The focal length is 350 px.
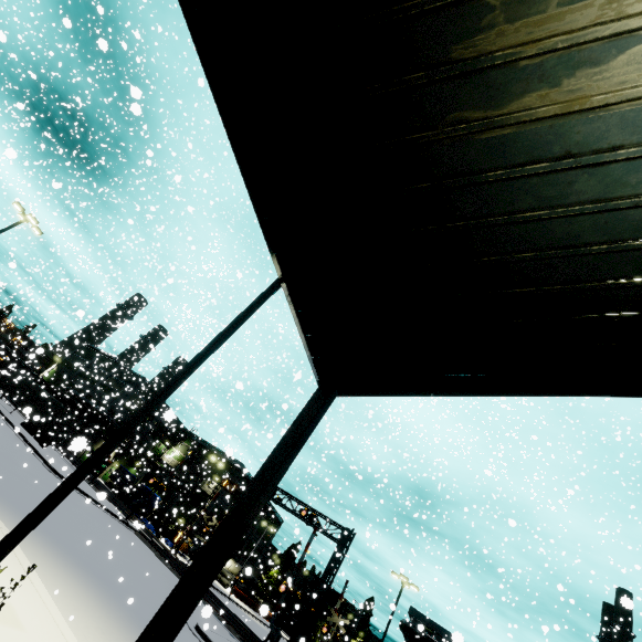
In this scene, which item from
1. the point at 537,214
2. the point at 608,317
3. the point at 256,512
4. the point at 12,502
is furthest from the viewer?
the point at 12,502

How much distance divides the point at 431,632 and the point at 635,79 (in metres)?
51.6

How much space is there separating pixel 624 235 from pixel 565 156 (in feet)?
3.67

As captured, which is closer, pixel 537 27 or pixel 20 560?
pixel 537 27

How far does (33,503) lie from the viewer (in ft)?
46.0

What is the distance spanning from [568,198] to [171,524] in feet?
205

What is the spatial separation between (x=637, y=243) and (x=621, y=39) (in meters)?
1.90

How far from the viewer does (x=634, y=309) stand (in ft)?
13.7

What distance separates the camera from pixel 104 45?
5516mm

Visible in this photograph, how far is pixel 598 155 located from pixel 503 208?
2.70 feet

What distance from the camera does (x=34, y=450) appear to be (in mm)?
26370

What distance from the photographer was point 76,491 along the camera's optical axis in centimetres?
2546

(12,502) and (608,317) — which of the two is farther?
(12,502)

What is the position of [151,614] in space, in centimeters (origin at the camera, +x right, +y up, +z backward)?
(-634, -1096, -1315)

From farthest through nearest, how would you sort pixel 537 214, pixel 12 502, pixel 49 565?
pixel 12 502
pixel 49 565
pixel 537 214

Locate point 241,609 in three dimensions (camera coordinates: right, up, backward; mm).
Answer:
(-10451, -37366, -46077)

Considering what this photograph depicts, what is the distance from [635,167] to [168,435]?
75.7 metres

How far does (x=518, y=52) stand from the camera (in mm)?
2832

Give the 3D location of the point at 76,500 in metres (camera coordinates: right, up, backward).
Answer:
(-15.95, -11.63, -22.66)

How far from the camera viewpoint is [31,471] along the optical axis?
1946 centimetres

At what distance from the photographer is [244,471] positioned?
911cm

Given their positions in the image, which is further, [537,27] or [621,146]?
[621,146]

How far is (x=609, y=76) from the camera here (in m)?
2.85
